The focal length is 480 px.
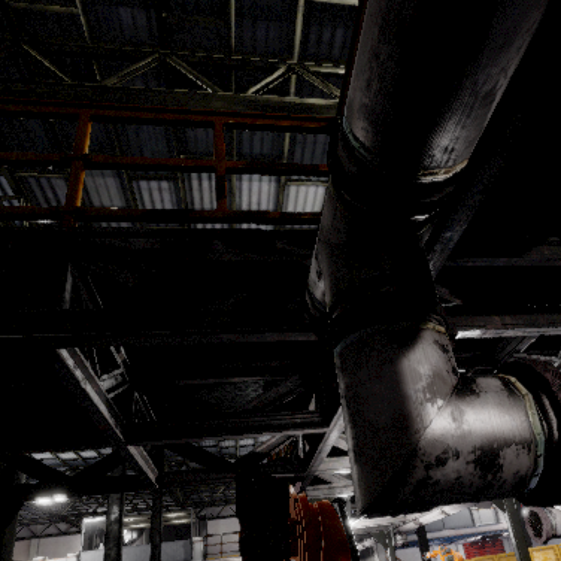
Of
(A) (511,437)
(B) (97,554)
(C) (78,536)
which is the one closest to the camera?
(A) (511,437)

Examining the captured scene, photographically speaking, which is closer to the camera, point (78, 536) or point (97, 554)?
point (97, 554)

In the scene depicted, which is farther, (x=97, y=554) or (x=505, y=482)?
(x=97, y=554)

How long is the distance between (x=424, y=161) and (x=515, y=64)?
365 millimetres

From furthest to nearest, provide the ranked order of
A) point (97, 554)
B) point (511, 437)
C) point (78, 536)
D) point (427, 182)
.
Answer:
point (78, 536), point (97, 554), point (427, 182), point (511, 437)

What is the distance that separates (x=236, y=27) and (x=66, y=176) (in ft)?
13.5

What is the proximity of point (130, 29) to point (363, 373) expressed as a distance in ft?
23.5

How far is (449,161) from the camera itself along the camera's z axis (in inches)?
64.7

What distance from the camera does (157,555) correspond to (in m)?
20.5

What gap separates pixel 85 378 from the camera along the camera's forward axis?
349 centimetres

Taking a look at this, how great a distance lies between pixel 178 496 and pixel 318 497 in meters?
24.5

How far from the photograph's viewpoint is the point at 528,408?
63.9 inches

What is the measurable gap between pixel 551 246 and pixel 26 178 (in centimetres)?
895

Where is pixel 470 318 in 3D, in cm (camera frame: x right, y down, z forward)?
(131, 27, 313)

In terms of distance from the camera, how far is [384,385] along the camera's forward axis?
1.68 meters

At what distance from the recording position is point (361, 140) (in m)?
1.70

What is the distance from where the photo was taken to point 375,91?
155cm

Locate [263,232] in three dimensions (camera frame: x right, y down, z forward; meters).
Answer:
(-0.09, -0.30, 3.30)

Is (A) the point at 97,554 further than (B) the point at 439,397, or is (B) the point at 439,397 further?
(A) the point at 97,554

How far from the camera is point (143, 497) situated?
33177 mm

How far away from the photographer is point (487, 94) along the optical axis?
145cm

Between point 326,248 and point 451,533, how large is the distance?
31.7 m

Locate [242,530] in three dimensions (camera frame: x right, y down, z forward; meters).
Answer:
(-0.19, 1.31, 2.36)
